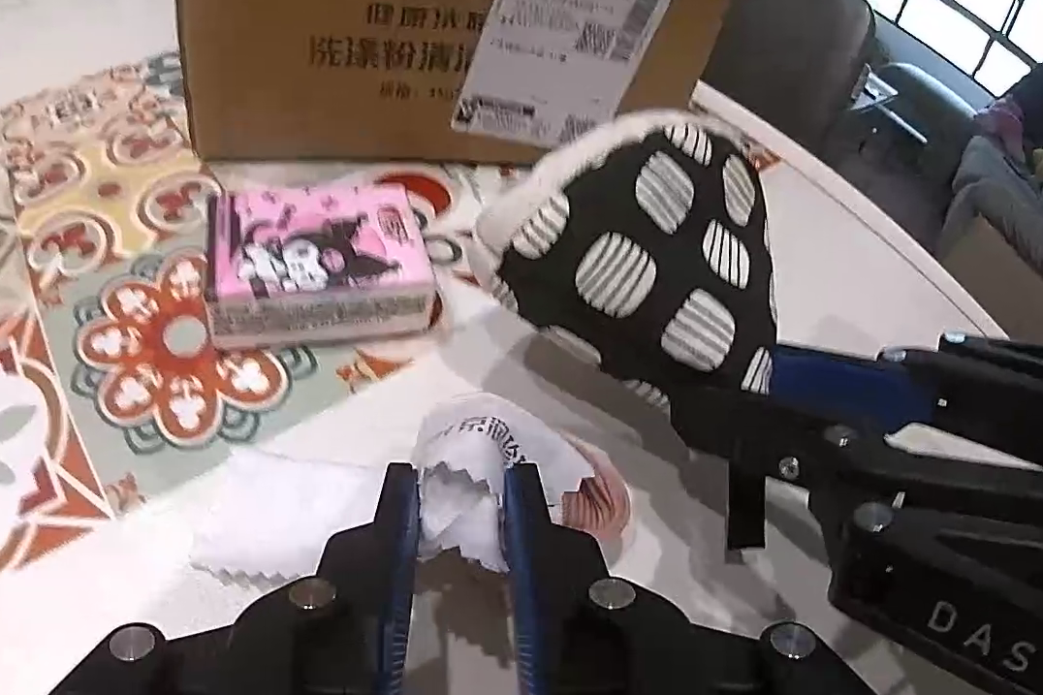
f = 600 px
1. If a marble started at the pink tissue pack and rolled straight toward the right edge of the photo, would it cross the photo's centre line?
yes
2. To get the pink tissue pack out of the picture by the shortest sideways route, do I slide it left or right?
left
